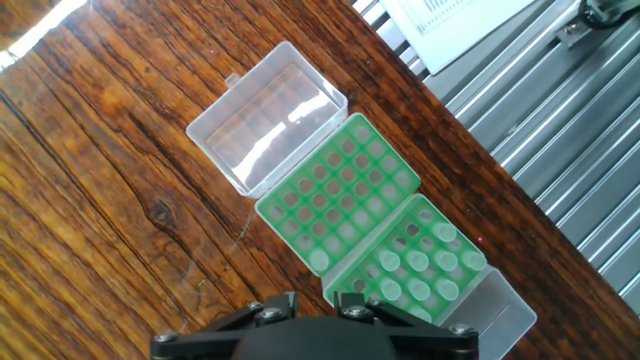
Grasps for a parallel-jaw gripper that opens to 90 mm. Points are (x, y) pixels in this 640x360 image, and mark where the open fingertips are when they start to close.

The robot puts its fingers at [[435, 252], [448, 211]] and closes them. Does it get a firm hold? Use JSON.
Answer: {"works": false, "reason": "blocked"}

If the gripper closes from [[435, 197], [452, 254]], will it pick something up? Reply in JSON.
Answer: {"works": false, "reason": "blocked"}

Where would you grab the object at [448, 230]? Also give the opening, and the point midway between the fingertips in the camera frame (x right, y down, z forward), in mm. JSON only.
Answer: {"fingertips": [[427, 243], [453, 216]], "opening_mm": 32, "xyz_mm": [101, 46, 388]}

